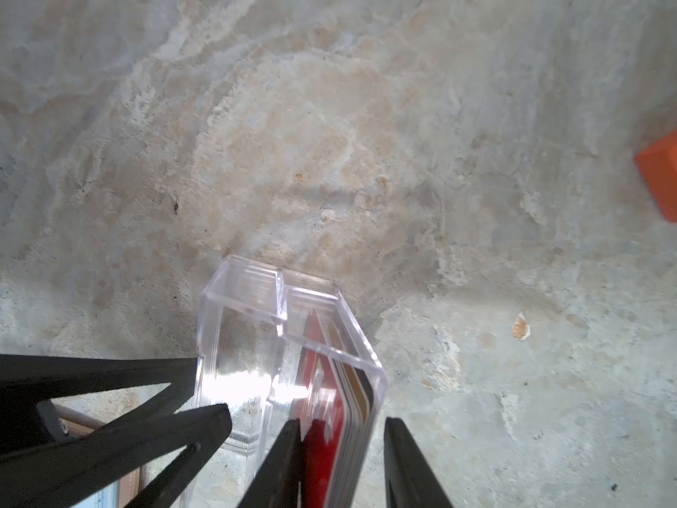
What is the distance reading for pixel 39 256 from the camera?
0.545 ft

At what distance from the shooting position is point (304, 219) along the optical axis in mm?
141

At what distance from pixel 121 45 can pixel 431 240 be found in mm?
170

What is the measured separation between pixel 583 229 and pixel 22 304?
303 mm

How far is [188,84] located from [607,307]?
21.6cm

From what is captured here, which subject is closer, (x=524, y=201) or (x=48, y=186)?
(x=524, y=201)

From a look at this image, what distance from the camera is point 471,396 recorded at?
0.455 feet

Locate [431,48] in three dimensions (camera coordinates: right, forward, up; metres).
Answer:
(0.039, 0.124, 0.079)

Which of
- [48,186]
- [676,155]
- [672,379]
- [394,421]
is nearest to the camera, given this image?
[394,421]

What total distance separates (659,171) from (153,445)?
0.667ft

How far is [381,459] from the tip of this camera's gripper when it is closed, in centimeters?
8.1

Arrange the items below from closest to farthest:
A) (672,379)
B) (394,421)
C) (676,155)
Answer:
(394,421)
(676,155)
(672,379)

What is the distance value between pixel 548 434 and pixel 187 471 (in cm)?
16.5

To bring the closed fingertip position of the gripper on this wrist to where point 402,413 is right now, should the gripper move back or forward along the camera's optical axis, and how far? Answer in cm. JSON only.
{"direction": "forward", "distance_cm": 5.5}

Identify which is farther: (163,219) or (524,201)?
(163,219)

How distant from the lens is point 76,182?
15.6cm

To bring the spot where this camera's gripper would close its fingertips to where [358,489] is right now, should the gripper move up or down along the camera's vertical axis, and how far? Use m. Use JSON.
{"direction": "down", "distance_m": 0.068}

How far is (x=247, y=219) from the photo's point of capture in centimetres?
14.5

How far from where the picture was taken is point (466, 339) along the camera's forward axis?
13.6cm

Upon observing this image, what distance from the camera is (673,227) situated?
0.384 ft

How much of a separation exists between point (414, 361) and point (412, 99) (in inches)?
4.51

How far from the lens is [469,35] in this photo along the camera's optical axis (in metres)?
0.121

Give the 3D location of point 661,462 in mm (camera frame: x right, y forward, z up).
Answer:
(158, 129, -94)

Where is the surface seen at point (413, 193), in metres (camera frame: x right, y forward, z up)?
(0.034, 0.132, 0.025)

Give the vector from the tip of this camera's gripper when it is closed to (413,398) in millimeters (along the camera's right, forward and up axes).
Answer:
(39, 53, -14)

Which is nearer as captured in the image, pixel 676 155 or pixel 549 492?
pixel 676 155

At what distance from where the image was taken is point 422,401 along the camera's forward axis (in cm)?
14.3
